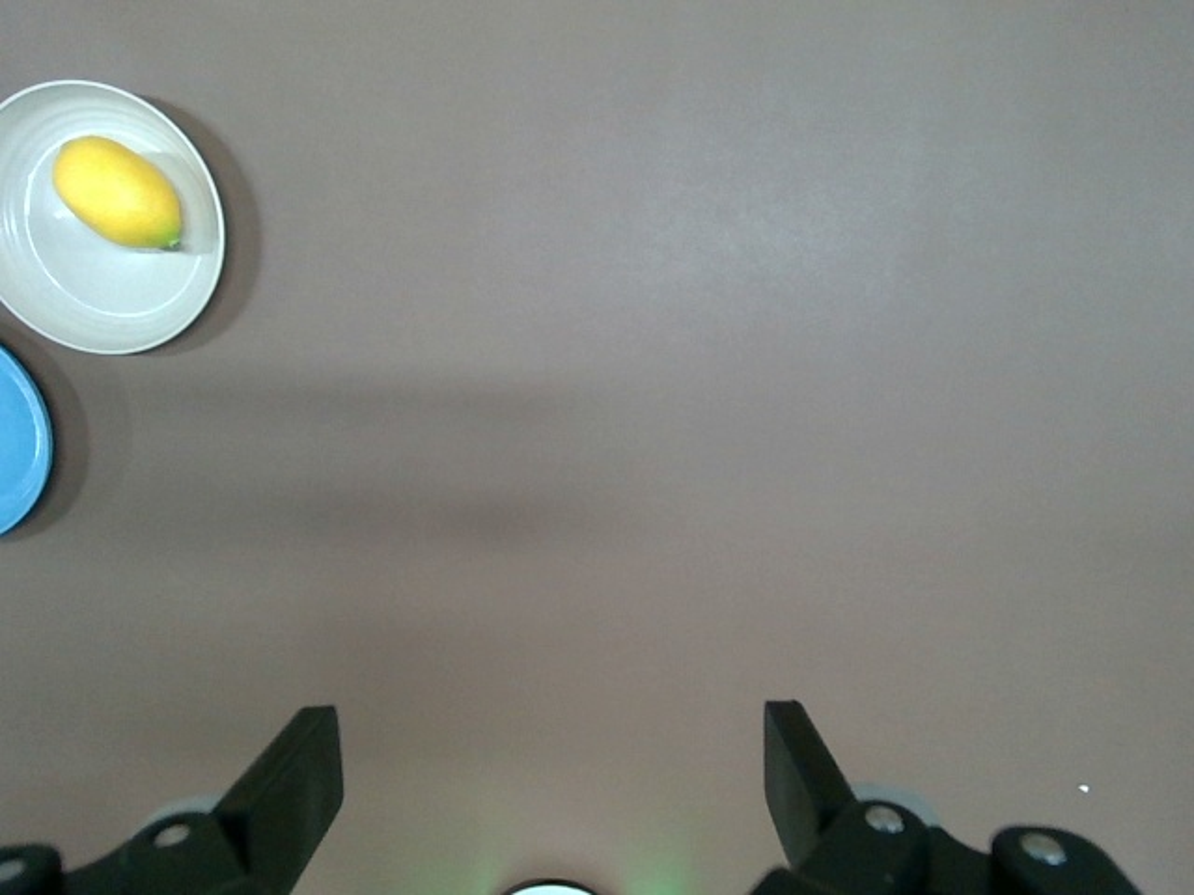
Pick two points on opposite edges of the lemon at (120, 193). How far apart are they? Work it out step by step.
True size: about 6.1 cm
Edge pixels: (98, 231), (142, 158)
Size in pixels = sqrt((142 - 98)^2 + (231 - 158)^2) = 85 px
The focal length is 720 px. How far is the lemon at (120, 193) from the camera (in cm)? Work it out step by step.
Distance from the camera = focal length * true size / size in pixels = 720 * 6.1 / 85 = 51.7 cm
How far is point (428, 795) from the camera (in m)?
0.660
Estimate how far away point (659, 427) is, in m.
0.586
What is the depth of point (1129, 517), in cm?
59.2
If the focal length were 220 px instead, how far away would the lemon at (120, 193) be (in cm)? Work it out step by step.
Distance from the camera = focal length * true size / size in pixels = 220 * 6.1 / 85 = 15.8 cm
